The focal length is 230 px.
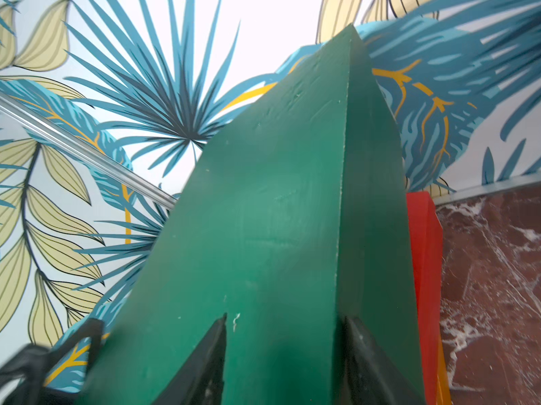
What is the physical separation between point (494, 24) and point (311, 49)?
0.260 metres

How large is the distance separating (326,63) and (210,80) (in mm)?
332

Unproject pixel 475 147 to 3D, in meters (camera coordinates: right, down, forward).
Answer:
(0.426, -0.106, 0.446)

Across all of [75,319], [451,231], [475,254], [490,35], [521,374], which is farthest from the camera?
[75,319]

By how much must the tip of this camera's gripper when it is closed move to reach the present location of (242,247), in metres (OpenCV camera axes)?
(-0.024, -0.022, 0.057)

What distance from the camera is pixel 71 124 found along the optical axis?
2.083ft

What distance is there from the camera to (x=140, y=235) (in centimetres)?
75.2

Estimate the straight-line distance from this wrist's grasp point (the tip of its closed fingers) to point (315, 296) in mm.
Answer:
18

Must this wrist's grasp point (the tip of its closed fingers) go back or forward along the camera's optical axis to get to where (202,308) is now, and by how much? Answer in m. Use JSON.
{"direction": "forward", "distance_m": 0.052}

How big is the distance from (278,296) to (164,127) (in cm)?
58.3

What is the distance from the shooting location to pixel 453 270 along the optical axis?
0.457m

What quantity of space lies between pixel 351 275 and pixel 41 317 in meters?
0.750

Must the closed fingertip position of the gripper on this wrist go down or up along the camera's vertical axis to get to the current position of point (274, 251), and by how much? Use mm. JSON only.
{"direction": "up", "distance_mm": 24}

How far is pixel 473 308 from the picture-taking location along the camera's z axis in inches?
16.08

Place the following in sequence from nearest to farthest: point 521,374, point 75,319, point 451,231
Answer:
point 521,374 < point 451,231 < point 75,319

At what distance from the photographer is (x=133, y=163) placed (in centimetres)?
71.9

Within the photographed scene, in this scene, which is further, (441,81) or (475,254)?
(475,254)

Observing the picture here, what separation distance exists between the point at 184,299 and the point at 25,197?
672mm

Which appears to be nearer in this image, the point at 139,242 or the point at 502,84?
the point at 502,84

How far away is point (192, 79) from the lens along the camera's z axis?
1.539ft

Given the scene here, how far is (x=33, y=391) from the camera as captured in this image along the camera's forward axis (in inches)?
5.69

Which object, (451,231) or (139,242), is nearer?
(451,231)

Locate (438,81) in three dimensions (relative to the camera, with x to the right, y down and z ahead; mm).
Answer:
(289, -194, 371)

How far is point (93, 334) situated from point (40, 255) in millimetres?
512

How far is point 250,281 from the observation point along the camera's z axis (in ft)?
0.427

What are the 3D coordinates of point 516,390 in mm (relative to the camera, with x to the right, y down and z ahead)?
(380, 271, 334)

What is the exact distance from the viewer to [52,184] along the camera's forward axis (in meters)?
0.627
